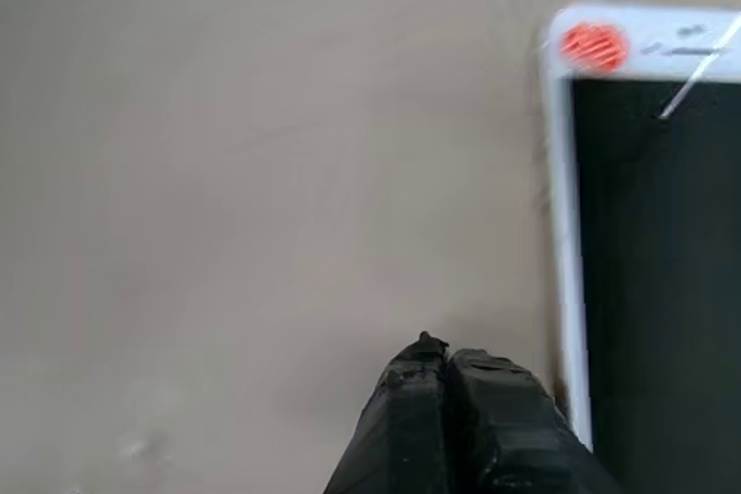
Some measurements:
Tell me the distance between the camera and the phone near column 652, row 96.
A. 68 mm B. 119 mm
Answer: B. 119 mm
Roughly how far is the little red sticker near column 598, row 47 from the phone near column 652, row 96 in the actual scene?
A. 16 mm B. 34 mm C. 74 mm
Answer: A. 16 mm
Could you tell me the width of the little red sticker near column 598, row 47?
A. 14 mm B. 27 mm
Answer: A. 14 mm
